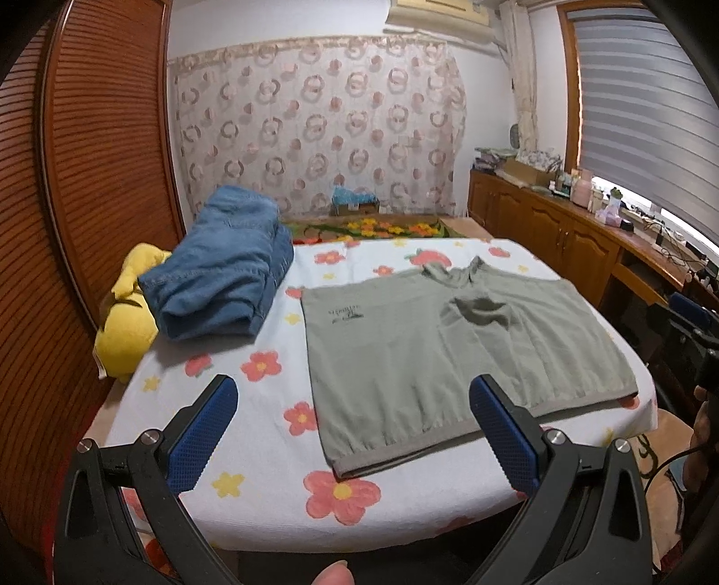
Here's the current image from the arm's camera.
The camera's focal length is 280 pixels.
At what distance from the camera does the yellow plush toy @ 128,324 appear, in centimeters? 41.3 centimeters
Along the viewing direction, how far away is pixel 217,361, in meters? 0.264 meters
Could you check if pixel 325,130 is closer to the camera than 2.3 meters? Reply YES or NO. YES
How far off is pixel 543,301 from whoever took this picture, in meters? 0.342 meters
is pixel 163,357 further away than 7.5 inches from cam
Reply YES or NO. YES
